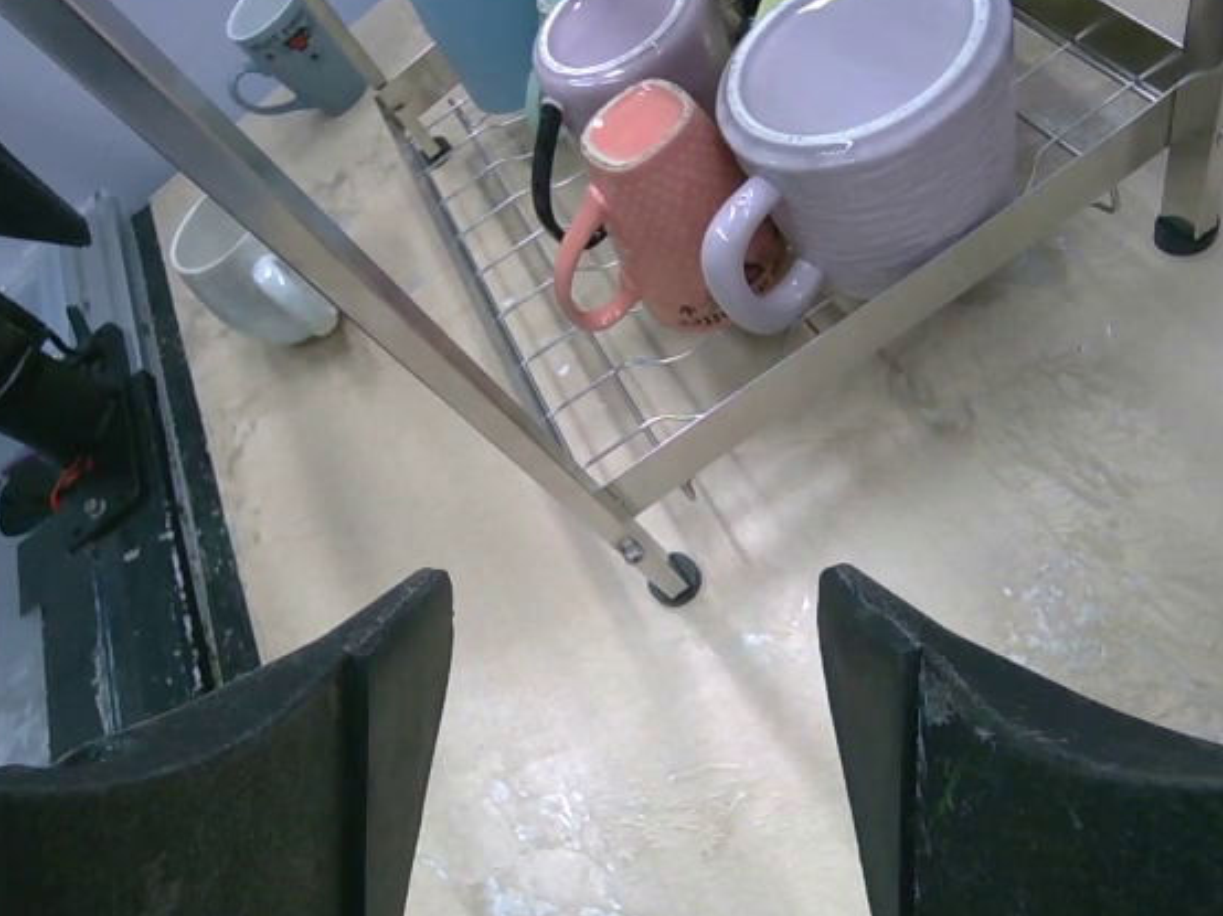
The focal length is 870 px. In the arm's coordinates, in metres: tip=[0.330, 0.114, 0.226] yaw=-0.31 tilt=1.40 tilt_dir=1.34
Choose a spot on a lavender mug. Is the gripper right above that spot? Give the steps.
Lavender mug: pixel (641, 20)
Spot straight below the gripper: (873, 780)
Gap right in the image ≈ -0.032 m
Gap up in the image ≈ 0.285 m
Image right, in the arm's axes = (cos(yaw), sin(yaw)) = (cos(-0.31), sin(-0.31)) = (0.952, -0.305)
Image up, in the arm's axes = (-sin(yaw), cos(yaw)) = (0.305, 0.952)
Move = gap right × image right + gap up × image up = -0.032 × (0.952, -0.305) + 0.285 × (0.305, 0.952) = (0.056, 0.281) m
Goal = tip + move = (0.330, 0.114) + (0.056, 0.281) = (0.386, 0.395) m
Distance to move = √(0.056² + 0.281²) = 0.287 m
Lined up (within 0.02 m)? 0.287 ≥ 0.02, so no
